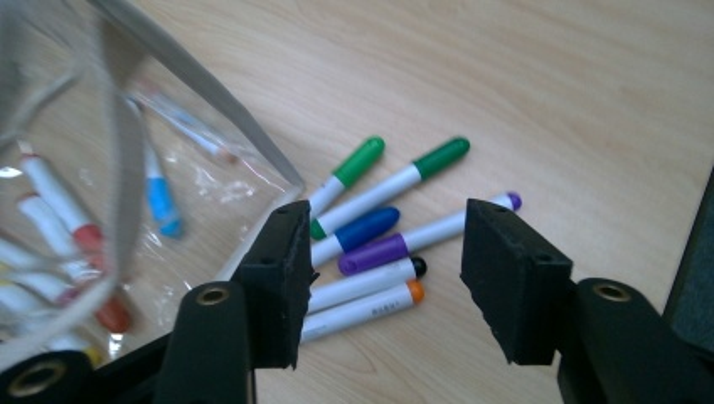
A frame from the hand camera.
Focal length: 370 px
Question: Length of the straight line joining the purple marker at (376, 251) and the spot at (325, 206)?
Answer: 5.0 cm

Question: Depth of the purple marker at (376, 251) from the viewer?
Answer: 24.6 cm

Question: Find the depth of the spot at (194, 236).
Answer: 27.0 cm

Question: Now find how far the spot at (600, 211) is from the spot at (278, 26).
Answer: 31.0 cm

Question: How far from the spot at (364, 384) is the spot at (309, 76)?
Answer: 24.5 cm

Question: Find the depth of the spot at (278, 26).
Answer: 33.9 cm

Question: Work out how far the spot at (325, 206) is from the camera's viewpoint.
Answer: 26.4 cm

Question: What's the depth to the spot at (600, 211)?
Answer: 26.3 cm

